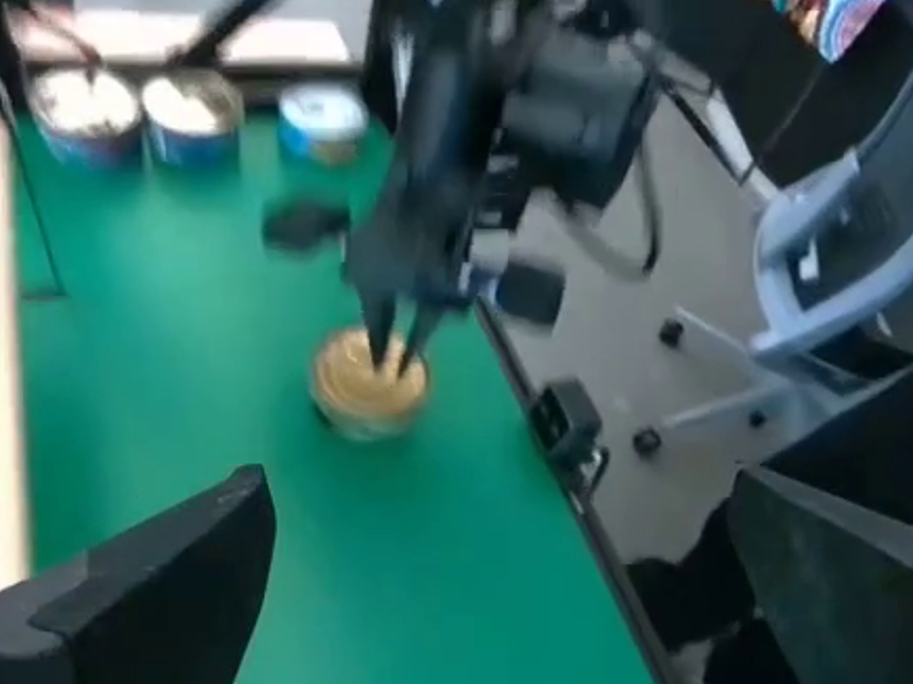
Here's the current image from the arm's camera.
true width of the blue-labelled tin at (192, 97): 80 millimeters.
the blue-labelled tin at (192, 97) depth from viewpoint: 611 millimeters.
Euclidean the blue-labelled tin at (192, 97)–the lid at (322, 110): 119 millimeters.
